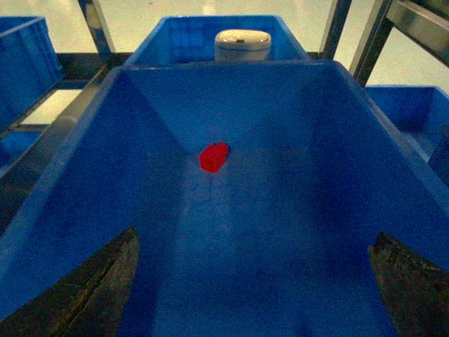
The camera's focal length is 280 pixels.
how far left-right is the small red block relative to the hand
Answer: left: 0.043 m
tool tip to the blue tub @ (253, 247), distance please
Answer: ~0.305 m
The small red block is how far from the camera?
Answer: ~0.494 m
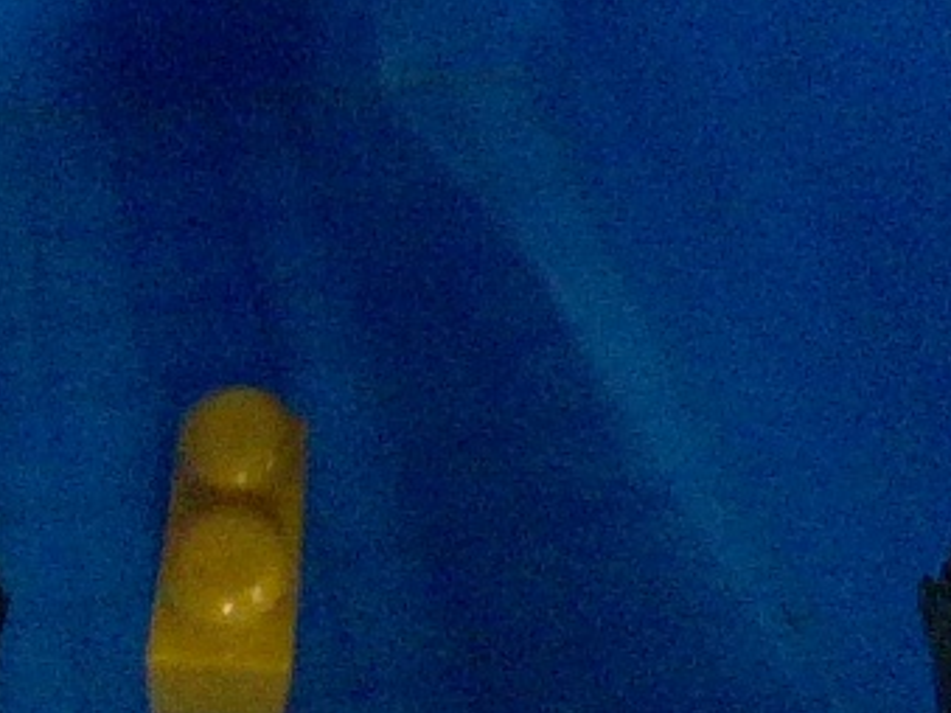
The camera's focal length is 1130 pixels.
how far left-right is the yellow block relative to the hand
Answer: left: 0.033 m
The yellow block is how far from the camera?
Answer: ~0.235 m
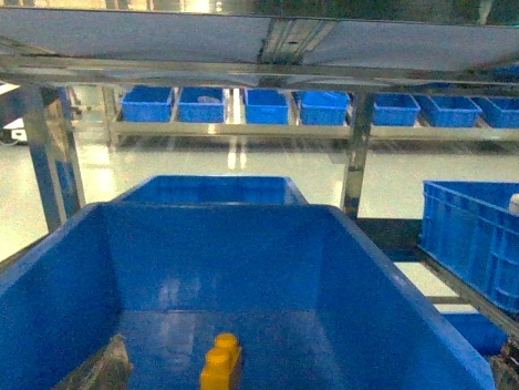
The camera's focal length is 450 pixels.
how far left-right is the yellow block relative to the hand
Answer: left: 0.054 m
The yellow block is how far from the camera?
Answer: ~0.478 m
